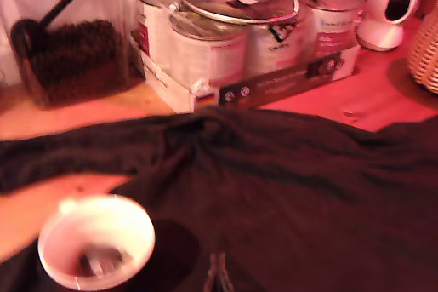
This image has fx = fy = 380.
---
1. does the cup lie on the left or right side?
left
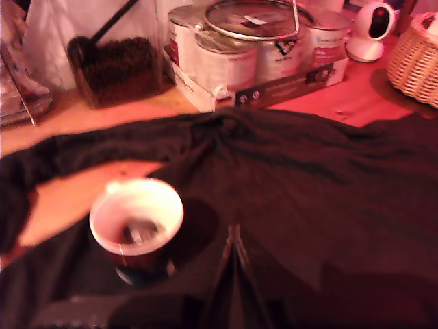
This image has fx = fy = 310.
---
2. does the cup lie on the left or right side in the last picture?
left
